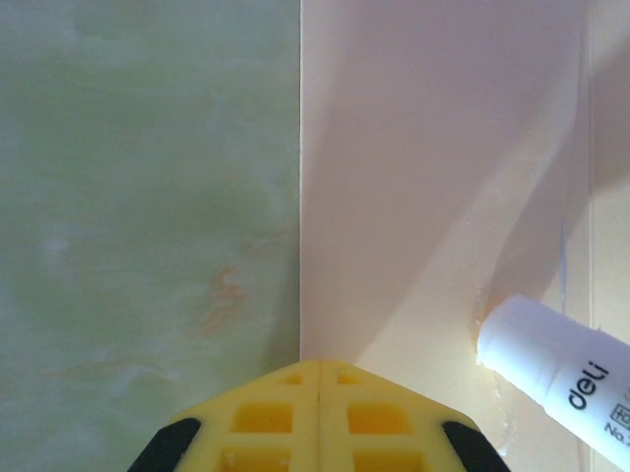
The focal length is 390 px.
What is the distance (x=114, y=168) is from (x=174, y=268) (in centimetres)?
2.4

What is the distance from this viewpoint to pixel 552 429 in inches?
4.92

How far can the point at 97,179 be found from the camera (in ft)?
0.253

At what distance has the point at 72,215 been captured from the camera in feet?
0.247

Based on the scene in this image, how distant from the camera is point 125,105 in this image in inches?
3.11

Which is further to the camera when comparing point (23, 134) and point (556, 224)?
point (556, 224)

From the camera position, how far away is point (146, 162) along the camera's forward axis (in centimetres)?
8.0

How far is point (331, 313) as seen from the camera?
9.4cm

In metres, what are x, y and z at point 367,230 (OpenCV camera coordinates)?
(0.013, -0.001, 0.098)

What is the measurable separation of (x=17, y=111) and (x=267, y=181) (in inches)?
1.95

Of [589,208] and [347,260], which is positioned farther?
[589,208]

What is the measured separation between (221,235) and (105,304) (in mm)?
27

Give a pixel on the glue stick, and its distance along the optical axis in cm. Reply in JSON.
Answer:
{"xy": [556, 378], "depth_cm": 8.9}

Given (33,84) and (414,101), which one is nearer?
(33,84)

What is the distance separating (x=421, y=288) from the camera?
10.3 cm

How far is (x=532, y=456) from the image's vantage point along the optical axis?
0.401 ft

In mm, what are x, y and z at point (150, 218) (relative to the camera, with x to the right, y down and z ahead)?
(-35, -4, 81)

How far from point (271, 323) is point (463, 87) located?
83 mm
